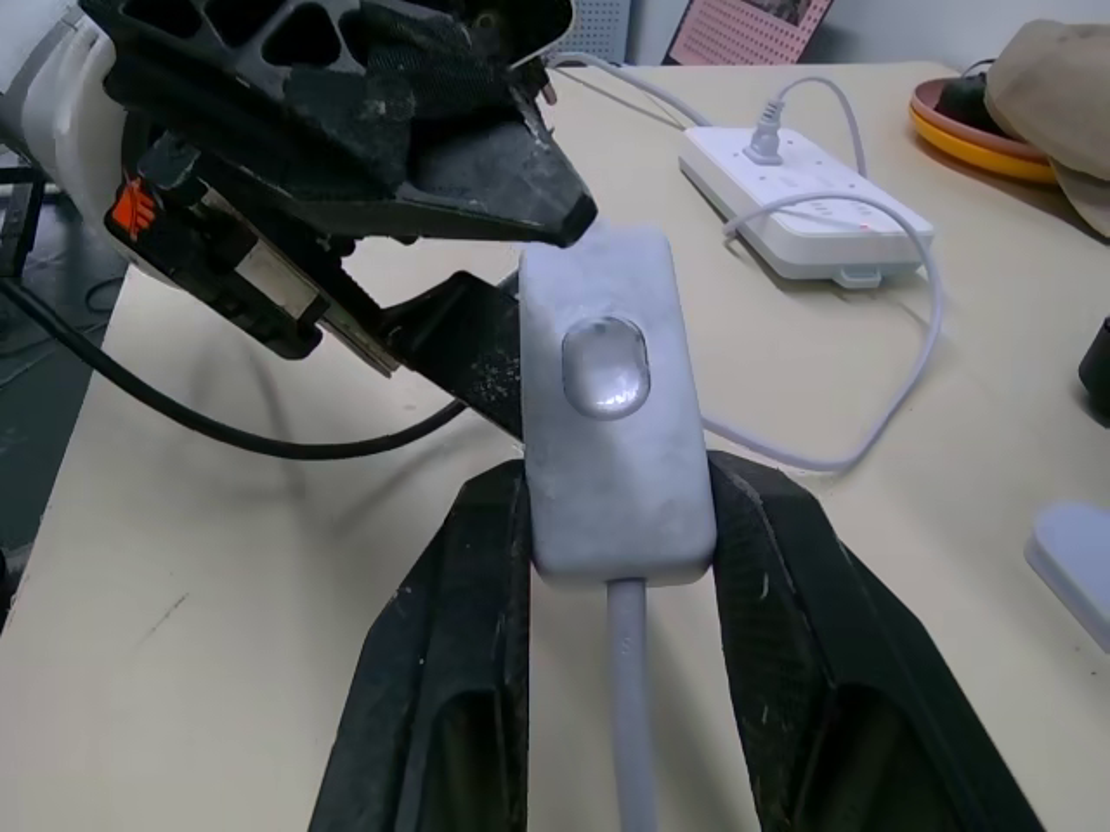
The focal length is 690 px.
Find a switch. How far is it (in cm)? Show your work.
Position in the image: (607, 408)
Opposite edges: (598, 317), (611, 418)
Apparent size = sqrt((611 - 598)^2 + (418 - 317)^2) = 102 px
Actual size ≈ 1.5 cm
Depth = focal length * actual size / apparent size = 690 * 1.5 / 102 = 10.1 cm
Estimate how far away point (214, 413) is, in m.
0.273
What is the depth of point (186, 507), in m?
0.238
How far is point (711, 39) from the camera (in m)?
1.017
